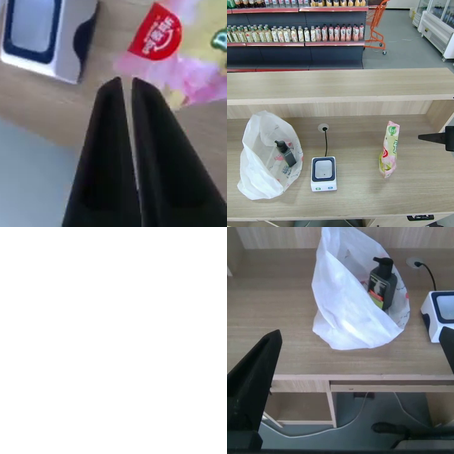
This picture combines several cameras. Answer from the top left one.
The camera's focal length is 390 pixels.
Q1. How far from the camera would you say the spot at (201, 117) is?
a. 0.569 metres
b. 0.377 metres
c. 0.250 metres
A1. b. 0.377 metres

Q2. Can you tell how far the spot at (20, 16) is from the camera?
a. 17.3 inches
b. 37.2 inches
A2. a. 17.3 inches

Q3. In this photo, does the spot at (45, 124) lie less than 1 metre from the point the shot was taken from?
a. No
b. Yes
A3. b. Yes

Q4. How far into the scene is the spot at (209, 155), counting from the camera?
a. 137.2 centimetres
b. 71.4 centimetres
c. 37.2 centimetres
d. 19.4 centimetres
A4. c. 37.2 centimetres

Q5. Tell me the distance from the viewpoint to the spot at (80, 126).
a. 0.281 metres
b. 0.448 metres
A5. b. 0.448 metres

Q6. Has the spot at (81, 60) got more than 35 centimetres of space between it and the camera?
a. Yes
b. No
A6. a. Yes

